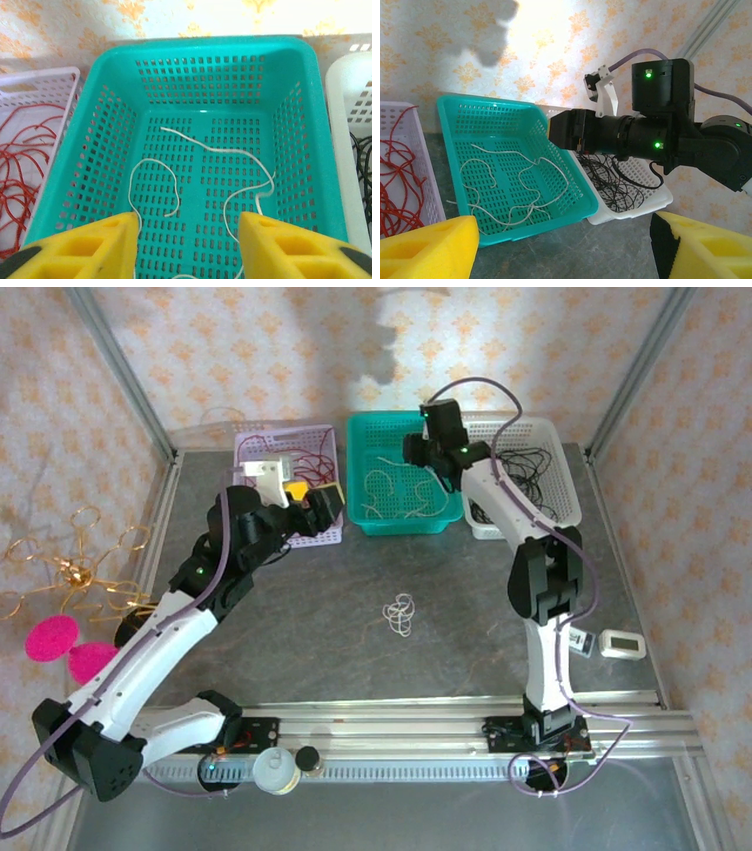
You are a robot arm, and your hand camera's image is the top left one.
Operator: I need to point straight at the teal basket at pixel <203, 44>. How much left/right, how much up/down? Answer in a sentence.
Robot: In the wrist camera view, aligning the jaws with the teal basket at pixel <203, 44> takes a move of 0.7 in to the right and 2.2 in up.
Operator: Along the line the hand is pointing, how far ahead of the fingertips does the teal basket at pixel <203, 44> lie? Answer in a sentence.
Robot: The approach-axis offset between the TCP and the teal basket at pixel <203, 44> is 8.8 in.
